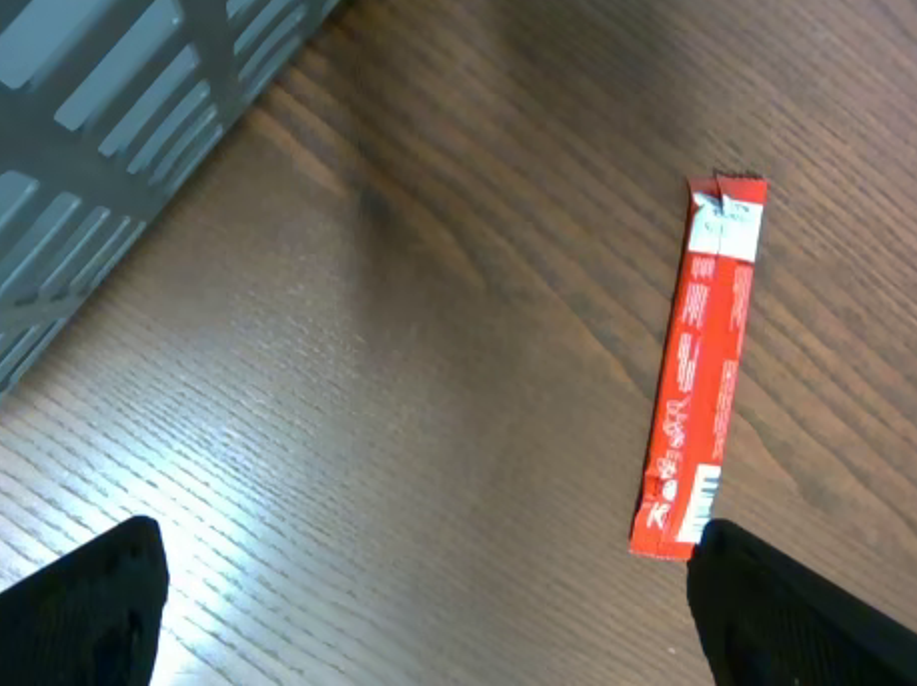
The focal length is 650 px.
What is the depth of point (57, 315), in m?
0.207
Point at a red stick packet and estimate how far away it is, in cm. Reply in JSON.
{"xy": [727, 197], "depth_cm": 26.3}
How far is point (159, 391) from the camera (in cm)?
23.9
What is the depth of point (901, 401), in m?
0.281
